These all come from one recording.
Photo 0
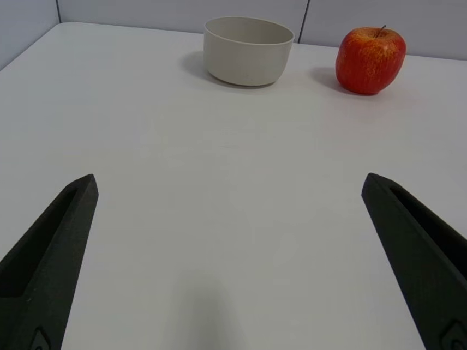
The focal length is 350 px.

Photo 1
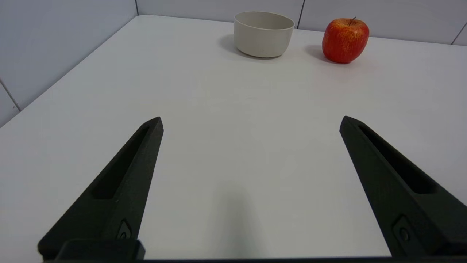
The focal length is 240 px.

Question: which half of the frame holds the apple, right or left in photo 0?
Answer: right

